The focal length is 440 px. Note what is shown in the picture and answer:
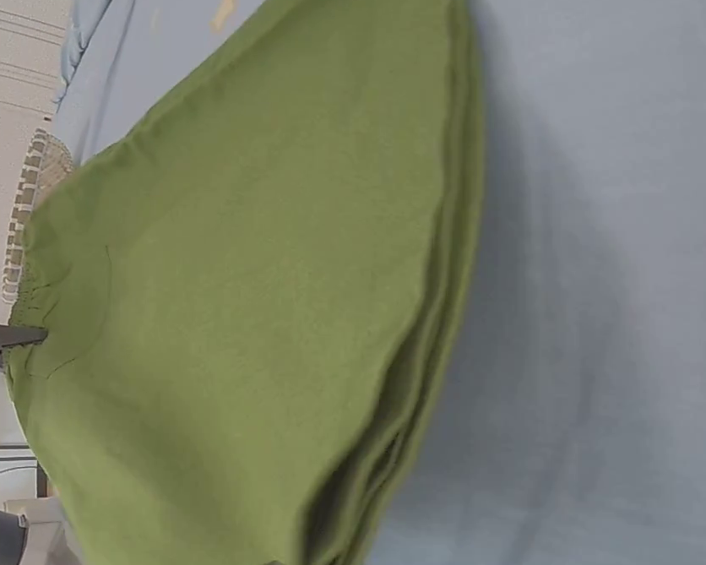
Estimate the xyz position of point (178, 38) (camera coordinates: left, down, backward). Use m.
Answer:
(0.142, -0.213, -0.336)

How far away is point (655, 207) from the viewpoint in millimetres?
85

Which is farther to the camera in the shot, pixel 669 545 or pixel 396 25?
pixel 396 25

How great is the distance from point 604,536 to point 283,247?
124 millimetres

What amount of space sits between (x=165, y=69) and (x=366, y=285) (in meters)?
0.331

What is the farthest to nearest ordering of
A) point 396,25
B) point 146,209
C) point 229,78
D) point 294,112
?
point 146,209 > point 229,78 > point 294,112 > point 396,25

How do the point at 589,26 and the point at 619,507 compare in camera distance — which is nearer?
the point at 619,507

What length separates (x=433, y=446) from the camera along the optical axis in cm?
11.0

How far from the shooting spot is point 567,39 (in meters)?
0.105

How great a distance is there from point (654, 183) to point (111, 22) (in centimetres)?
89.9

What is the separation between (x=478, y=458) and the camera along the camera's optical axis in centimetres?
10.1

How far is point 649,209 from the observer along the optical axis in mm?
86

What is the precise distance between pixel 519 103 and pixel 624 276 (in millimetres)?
53

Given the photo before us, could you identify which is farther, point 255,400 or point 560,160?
point 255,400

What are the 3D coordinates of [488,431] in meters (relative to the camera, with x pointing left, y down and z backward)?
(-0.034, 0.035, -0.101)

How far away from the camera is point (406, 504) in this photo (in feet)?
0.365

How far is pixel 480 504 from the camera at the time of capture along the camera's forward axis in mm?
97

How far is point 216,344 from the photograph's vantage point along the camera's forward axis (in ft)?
0.541

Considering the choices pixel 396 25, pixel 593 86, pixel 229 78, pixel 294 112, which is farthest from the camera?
pixel 229 78

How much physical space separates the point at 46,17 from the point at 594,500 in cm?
212.2

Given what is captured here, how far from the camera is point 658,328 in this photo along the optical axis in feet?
0.263

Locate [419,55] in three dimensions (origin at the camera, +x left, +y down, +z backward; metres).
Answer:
(-0.021, -0.067, -0.125)

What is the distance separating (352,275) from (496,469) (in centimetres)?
6.5
